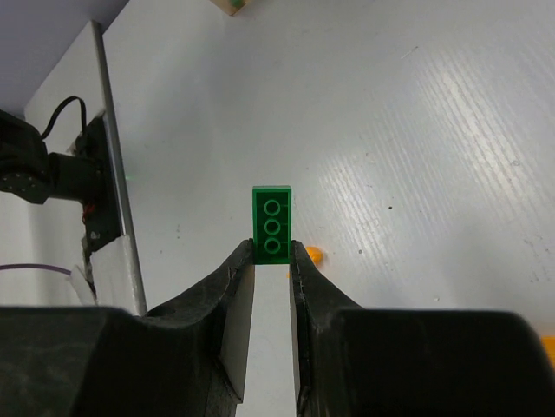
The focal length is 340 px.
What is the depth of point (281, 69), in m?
0.34
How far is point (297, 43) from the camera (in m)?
0.33
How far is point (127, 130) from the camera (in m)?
0.48
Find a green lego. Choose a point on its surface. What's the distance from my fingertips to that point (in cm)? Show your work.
Where the fingertips would meet: pixel (272, 248), depth ≈ 14.9 cm
Green lego: pixel (270, 200), depth ≈ 13.9 cm
Forward = object depth - fingertip depth = 13.9 - 14.9 = -1.0 cm
Right of the fingertips ≈ 0.0 cm
Down from the fingertips ≈ -2.1 cm
Distance = √(forward² + right² + down²) = √((-1.0)² + 0.0² + (-2.1)²) = 2.3 cm
